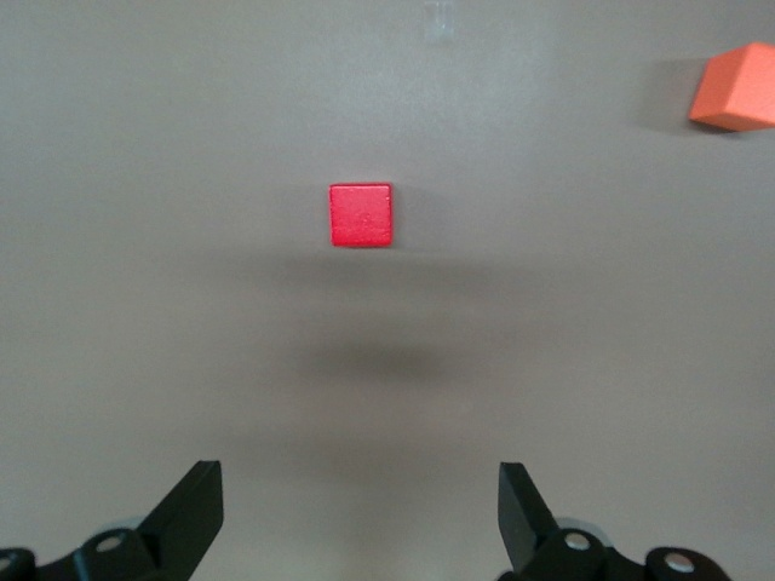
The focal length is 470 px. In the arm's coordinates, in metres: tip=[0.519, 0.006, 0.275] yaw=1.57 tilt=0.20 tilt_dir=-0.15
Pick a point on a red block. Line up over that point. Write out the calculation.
Red block: at (361, 206)
Where the gripper would land: (388, 275)
Error right in the image ≈ -0.018 m
Error up in the image ≈ 0.069 m
Image right, in the arm's axes = (cos(yaw), sin(yaw)) = (cos(1.57), sin(1.57)) = (0.001, 1.000)
Image up, in the arm's axes = (-sin(yaw), cos(yaw)) = (-1.000, 0.001)
Move = error right × image right + error up × image up = -0.018 × (0.001, 1.000) + 0.069 × (-1.000, 0.001) = (-0.069, -0.018) m
Goal = tip + move = (0.519, 0.006) + (-0.069, -0.018) = (0.450, -0.012) m
Length of the move = √((-0.069)² + (-0.018)²) = 0.071 m
Lined up before moving (within 0.02 m)? 0.071 ≥ 0.02, so no
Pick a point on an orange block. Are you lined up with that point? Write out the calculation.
Orange block: at (735, 93)
Where the gripper would land: (388, 275)
Error right in the image ≈ 0.263 m
Error up in the image ≈ 0.146 m
Image right, in the arm's axes = (cos(yaw), sin(yaw)) = (cos(1.57), sin(1.57)) = (0.001, 1.000)
Image up, in the arm's axes = (-sin(yaw), cos(yaw)) = (-1.000, 0.001)
Move = error right × image right + error up × image up = 0.263 × (0.001, 1.000) + 0.146 × (-1.000, 0.001) = (-0.146, 0.263) m
Goal = tip + move = (0.519, 0.006) + (-0.146, 0.263) = (0.373, 0.269) m
Length of the move = √((-0.146)² + 0.263²) = 0.301 m
Lined up (within 0.02 m)? 0.301 ≥ 0.02, so no
